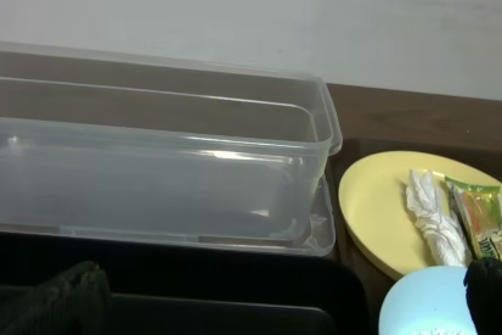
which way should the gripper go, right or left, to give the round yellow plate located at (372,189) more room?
left
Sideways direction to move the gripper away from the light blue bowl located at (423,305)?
left
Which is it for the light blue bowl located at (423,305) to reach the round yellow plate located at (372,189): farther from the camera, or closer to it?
farther
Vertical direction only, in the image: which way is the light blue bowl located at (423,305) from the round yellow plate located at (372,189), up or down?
down
